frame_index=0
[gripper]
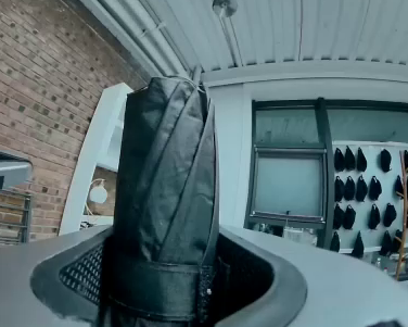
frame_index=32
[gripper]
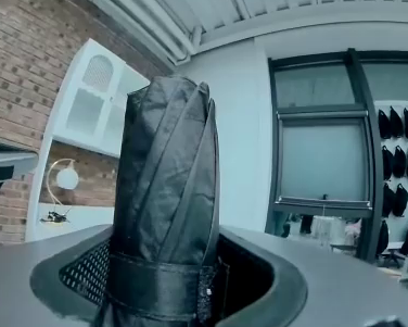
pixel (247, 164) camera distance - 1355 mm.
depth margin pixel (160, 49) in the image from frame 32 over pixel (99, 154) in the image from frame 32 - 324 mm.
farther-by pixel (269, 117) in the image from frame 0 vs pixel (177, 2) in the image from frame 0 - 1101 mm.
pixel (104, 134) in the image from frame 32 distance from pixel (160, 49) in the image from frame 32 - 1202 mm.
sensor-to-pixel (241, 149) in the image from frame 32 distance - 1394 mm.
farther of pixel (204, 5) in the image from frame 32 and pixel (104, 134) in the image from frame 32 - Pixel (204, 5) in the image from frame 32.
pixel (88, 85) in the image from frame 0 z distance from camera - 1039 mm.
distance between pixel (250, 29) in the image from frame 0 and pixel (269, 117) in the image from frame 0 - 1168 mm.
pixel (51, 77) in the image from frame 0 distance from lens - 737 mm.
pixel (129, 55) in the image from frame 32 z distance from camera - 1282 mm.
